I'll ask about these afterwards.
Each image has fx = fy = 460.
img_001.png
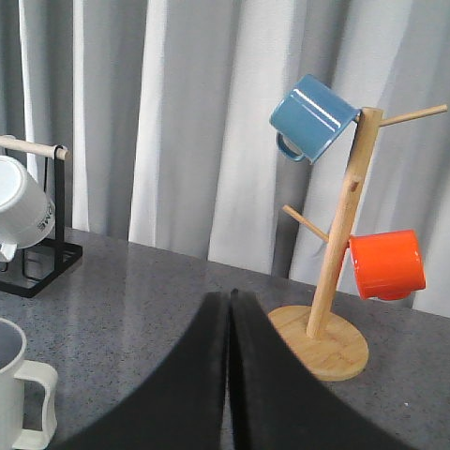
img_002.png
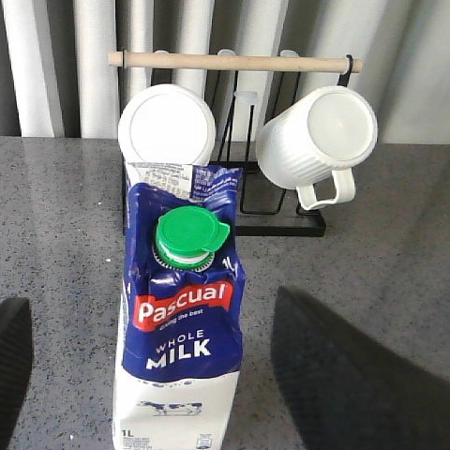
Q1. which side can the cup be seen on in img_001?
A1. Right.

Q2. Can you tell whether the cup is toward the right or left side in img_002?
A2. Right.

